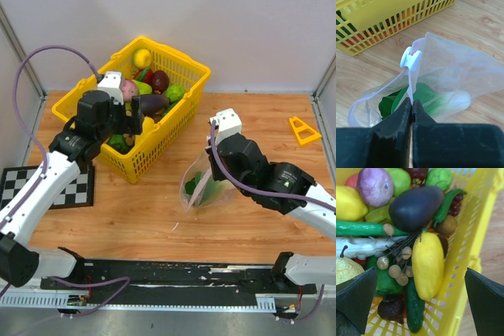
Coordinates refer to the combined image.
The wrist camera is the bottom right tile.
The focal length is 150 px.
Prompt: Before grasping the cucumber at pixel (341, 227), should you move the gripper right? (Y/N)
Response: N.

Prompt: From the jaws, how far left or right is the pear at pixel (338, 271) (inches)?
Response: Left by 5 in.

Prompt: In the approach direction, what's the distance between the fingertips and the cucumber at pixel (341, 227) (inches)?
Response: Around 5 in.

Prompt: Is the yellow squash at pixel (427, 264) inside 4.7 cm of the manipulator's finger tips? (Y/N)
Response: N.

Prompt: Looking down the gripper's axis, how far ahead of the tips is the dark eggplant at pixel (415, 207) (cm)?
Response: Around 15 cm.

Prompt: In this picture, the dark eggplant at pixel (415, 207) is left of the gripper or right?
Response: Left.

